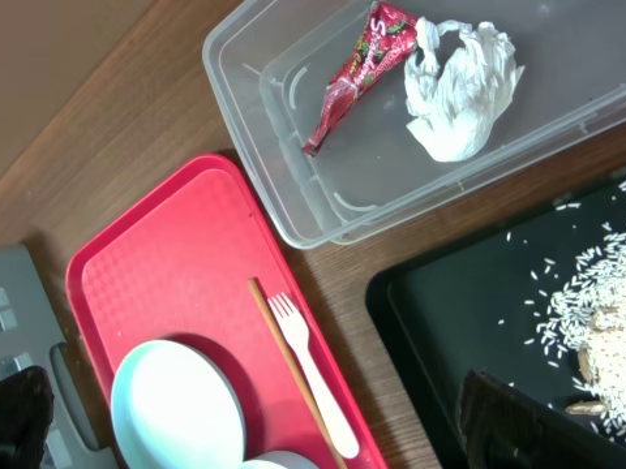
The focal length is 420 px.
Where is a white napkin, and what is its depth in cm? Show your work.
Pixel: (457, 103)
Opposite edges: (457, 161), (468, 25)
Size in pixels = sqrt((468 - 457)^2 + (161 - 25)^2) = 136 px
Real size ≈ 10.2 cm
Distance = focal length * real size / size in pixels = 420 * 10.2 / 136 = 31.5 cm
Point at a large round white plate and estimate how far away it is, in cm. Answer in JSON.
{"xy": [175, 409], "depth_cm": 47.8}
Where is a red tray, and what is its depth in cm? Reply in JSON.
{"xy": [161, 272], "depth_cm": 48.6}
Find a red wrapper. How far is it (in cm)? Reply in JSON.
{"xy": [386, 41], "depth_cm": 34.1}
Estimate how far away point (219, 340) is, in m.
0.45
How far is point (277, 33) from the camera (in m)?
0.35
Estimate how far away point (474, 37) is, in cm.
30.5
